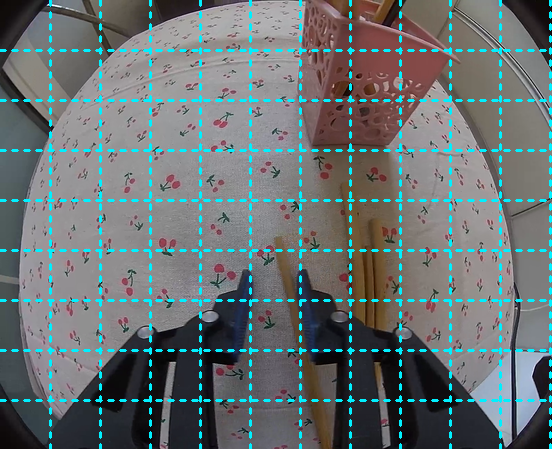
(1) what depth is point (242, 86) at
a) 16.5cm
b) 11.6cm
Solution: a
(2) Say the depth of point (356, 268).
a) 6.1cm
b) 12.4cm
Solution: b
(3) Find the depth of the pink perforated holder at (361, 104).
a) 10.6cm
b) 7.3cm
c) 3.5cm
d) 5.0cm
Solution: a
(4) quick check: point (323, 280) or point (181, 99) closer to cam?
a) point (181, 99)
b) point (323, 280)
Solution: b
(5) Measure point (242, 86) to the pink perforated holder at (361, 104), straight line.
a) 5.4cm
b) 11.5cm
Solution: b
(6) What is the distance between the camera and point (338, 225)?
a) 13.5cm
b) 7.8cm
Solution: a
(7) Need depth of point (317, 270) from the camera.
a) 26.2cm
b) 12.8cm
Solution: b
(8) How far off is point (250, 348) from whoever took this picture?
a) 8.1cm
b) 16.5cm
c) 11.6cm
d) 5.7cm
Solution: c
